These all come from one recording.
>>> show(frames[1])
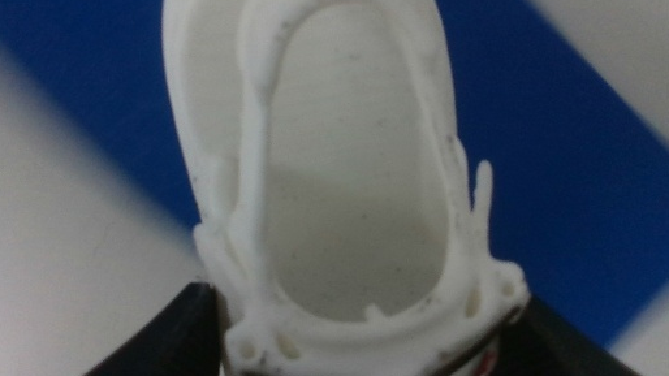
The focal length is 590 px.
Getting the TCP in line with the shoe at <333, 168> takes 0.3 centimetres to the left and 2.9 centimetres up.
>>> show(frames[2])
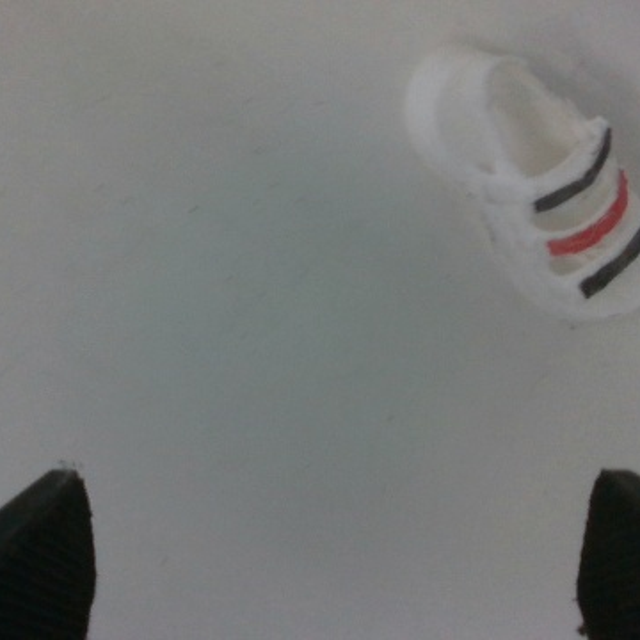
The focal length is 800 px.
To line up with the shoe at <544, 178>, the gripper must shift right.
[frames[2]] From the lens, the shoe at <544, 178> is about 27.5 centimetres away.
